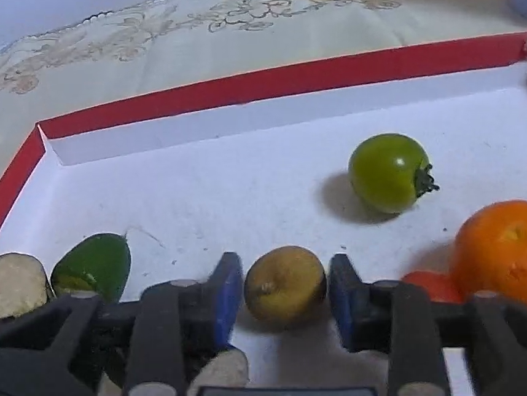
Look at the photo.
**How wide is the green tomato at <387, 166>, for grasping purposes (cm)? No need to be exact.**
3 centimeters

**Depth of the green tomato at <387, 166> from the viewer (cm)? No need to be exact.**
18 centimeters

